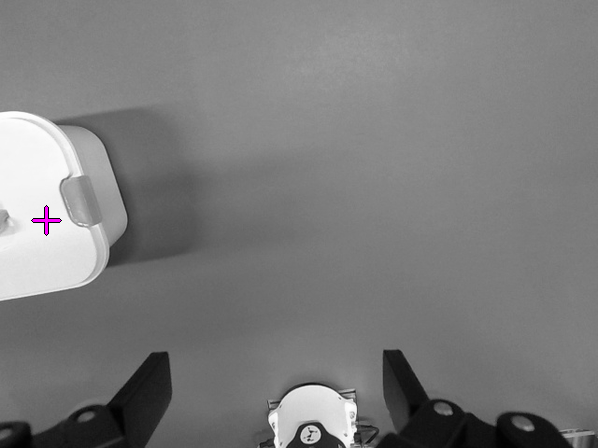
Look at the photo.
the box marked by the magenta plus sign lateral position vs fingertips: 31cm to the left
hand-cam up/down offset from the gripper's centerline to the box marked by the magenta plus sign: 3cm up
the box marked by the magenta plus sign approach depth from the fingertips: 31cm
